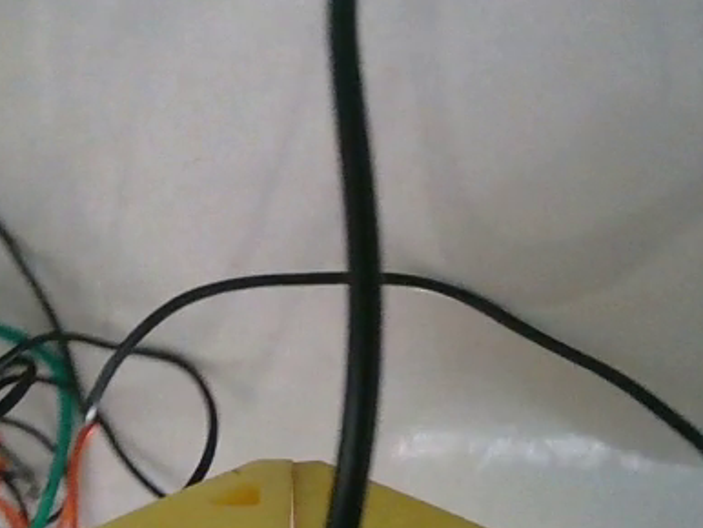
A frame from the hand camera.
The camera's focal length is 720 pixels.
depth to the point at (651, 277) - 8.6 cm
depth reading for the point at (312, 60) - 9.7 cm
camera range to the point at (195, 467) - 14.2 cm
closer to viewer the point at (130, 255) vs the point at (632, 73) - The point at (632, 73)
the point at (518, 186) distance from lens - 9.0 cm
